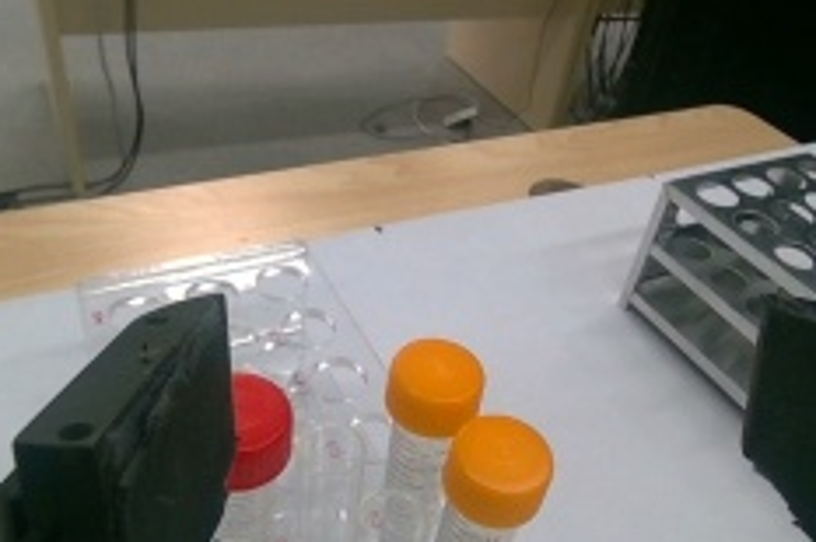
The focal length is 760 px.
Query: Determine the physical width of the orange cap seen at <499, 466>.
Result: roughly 2.0cm
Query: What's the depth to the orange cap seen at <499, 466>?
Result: roughly 14.7cm
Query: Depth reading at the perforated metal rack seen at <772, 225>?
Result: roughly 32.6cm
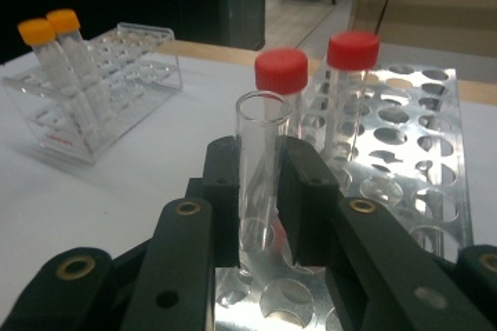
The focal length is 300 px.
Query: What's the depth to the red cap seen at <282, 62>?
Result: roughly 11.5cm
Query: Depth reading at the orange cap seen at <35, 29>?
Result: roughly 21.1cm
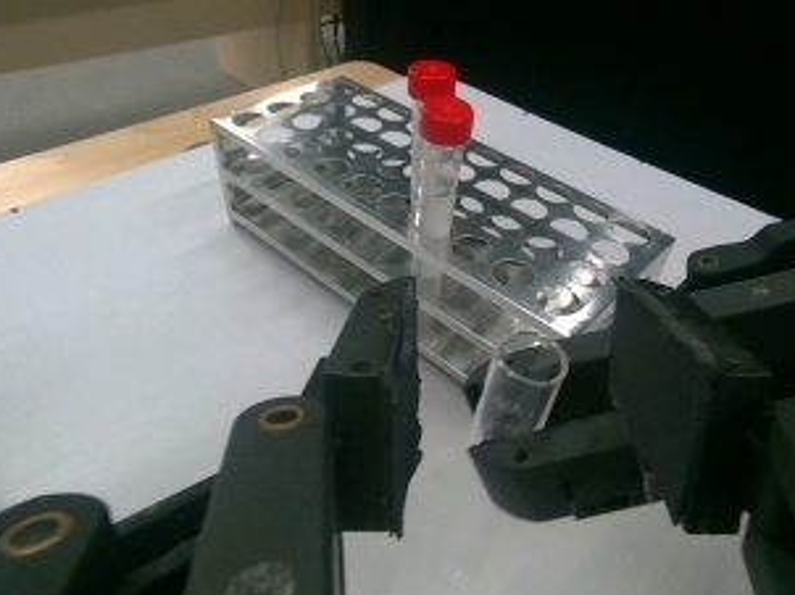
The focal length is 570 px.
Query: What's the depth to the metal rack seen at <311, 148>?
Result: roughly 31.2cm
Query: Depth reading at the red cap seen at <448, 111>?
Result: roughly 21.9cm
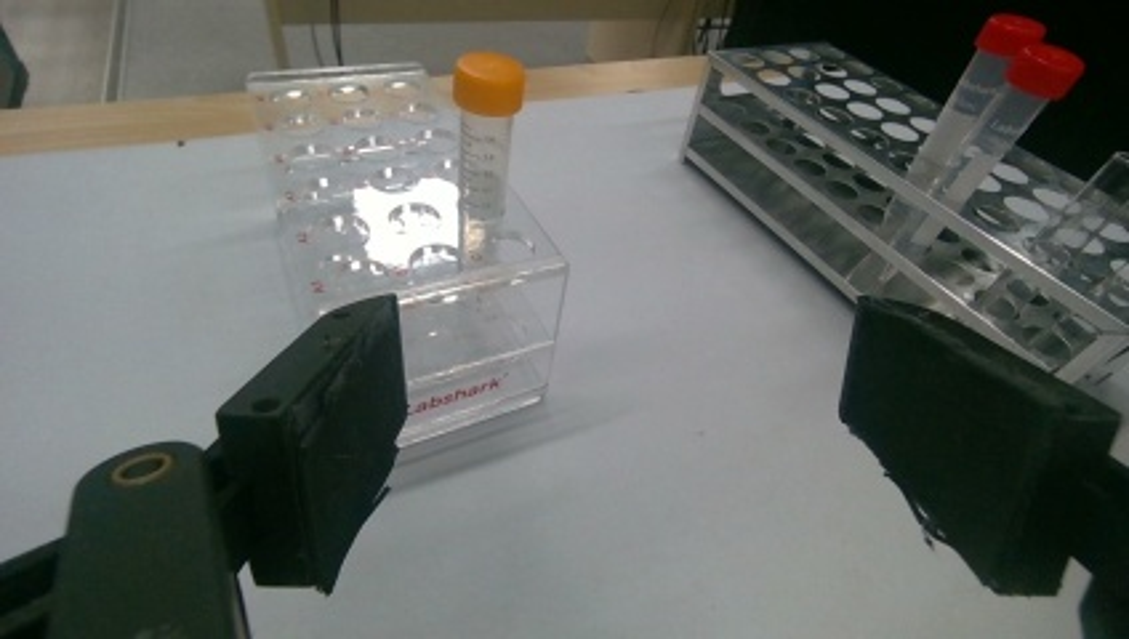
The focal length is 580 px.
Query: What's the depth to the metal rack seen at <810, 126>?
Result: roughly 29.5cm
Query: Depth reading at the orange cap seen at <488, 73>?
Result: roughly 16.6cm
